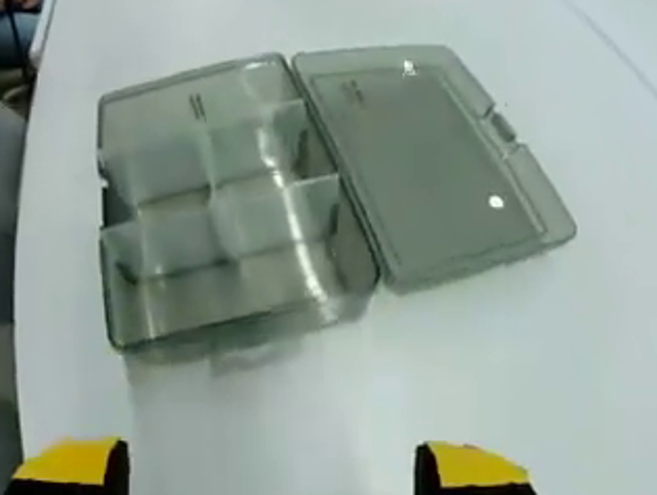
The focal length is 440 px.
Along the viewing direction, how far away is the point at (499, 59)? 32.9 centimetres
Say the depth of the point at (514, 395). 19.9 centimetres
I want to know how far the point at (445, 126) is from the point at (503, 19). 21.2 centimetres
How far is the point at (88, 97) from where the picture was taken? 29.2 centimetres
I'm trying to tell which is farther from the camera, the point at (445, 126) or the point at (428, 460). the point at (445, 126)
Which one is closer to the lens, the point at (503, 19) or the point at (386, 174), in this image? the point at (386, 174)
